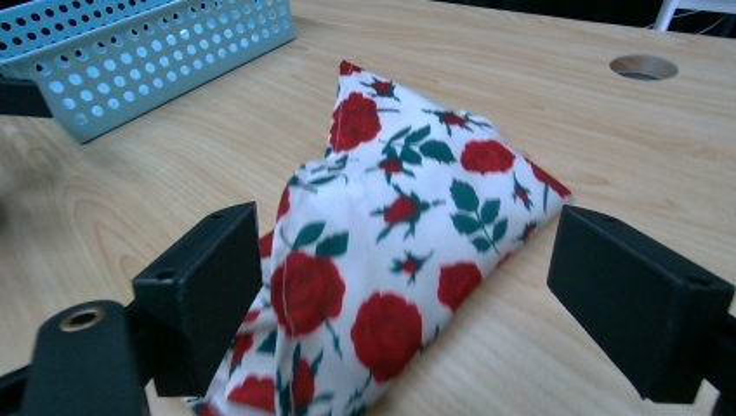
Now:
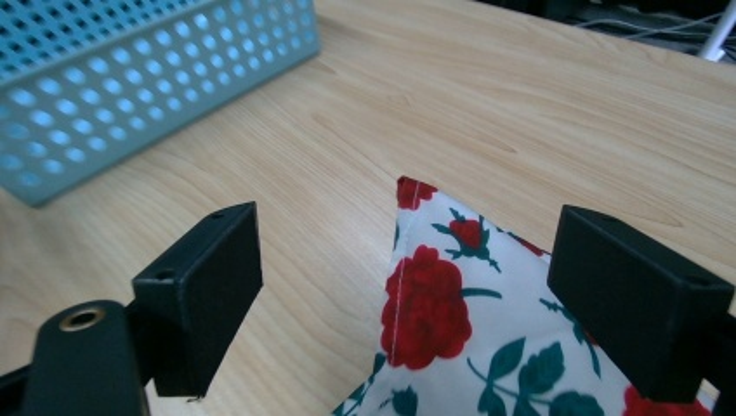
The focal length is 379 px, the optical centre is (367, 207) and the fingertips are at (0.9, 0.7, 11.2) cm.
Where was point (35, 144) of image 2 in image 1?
[83, 92]
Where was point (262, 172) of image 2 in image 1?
[254, 108]
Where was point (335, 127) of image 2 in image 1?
[308, 80]
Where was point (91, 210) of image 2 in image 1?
[125, 141]
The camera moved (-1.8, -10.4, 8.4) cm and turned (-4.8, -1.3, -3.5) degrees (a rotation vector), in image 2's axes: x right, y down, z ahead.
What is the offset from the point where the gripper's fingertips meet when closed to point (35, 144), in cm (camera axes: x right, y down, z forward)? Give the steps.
Match in image 1: (83, 92)
Lens distortion: small
Without the rotation = (83, 92) rotated by (4.8, 1.3, 3.5) degrees = (96, 41)
Shift in y = 41 - 144 = -103 px
Pixels from centre = 41 - 207 = -166 px
Depth = (focal length * move down - pixels from centre * move ahead) / shift = (379 * (-10.4) - (-166) * 8.4) / (-103) = (-3941.6 - (-1394.4)) / (-103) = -2547.2 / (-103) = 24.7 cm
Right of the camera ~ -21.9 cm
Down from the camera ~ -4.2 cm
From the fingertips = (right, down, depth) - fingertips = (-21.9, -4.2, 24.7) - (0.9, 0.7, 11.2) = (-22.8, -4.9, 13.5) cm
Between the fingers? no
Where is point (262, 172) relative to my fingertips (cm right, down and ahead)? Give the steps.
Match in image 1: (254, 108)
Lens distortion: small
Without the rotation = (254, 108) rotated by (4.8, 1.3, 3.5) degrees = (268, 67)
Shift in y = 67 - 172 = -105 px
Pixels from centre = 67 - 207 = -140 px
Depth = (focal length * move down - pixels from centre * move ahead) / shift = (379 * (-10.4) - (-140) * 8.4) / (-105) = (-3941.6 - (-1176)) / (-105) = -2765.6 / (-105) = 26.3 cm
Right of the camera = (x - centre x) * depth / focal length = (262 - 367) * 26.3 / 379 = -7.3 cm
Down from the camera = (y - centre y) * depth / focal length = (172 - 207) * 26.3 / 379 = -2.4 cm
From the fingertips = (right, down, depth) - fingertips = (-7.3, -2.4, 26.3) - (0.9, 0.7, 11.2) = (-8.2, -3.1, 15.1) cm
Between the fingers? no
